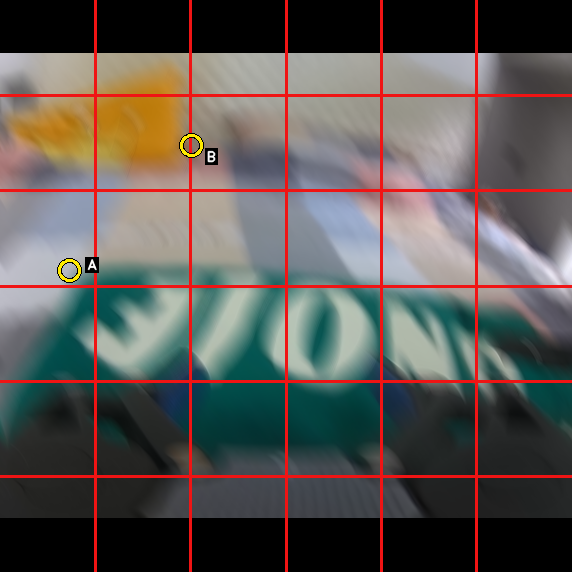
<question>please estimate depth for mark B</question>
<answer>1035 millimeters</answer>
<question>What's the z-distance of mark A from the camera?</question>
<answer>389 millimeters</answer>
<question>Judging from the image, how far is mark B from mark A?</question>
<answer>798 millimeters</answer>
